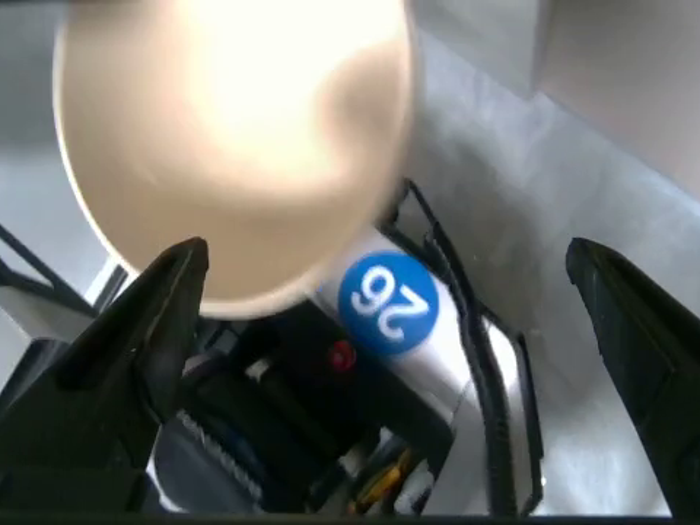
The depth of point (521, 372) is 41 centimeters.
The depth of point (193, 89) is 23 centimeters.
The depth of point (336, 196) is 23 centimeters.
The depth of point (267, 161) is 24 centimeters.
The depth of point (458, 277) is 42 centimeters.
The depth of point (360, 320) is 45 centimeters.
